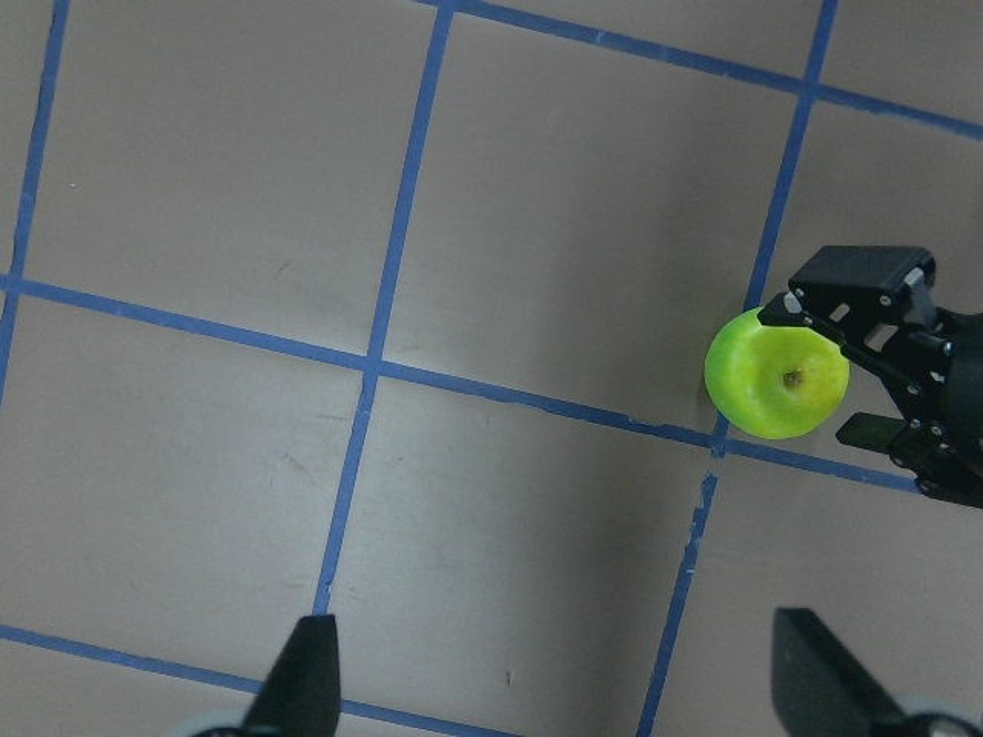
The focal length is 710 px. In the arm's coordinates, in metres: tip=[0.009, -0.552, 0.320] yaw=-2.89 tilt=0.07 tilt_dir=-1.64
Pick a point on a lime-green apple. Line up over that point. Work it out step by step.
Lime-green apple: at (776, 380)
Spot straight below the gripper: (507, 435)
Error right in the picture ~ 0.155 m
Error up in the picture ~ 0.039 m
Picture right, in the arm's axes = (cos(yaw), sin(yaw)) = (cos(-2.89), sin(-2.89)) = (-0.969, -0.249)
Picture up, in the arm's axes = (-sin(yaw), cos(yaw)) = (0.249, -0.969)
Move = error right * picture right + error up * picture up = 0.155 * (-0.969, -0.249) + 0.039 * (0.249, -0.969) = (-0.140, -0.076) m
New position = tip + move = (0.009, -0.552) + (-0.140, -0.076) = (-0.131, -0.628) m
Length of the move = sqrt((-0.140)**2 + (-0.076)**2) = 0.159 m
Already lined up (within 0.02 m)? 0.159 >= 0.02, so no
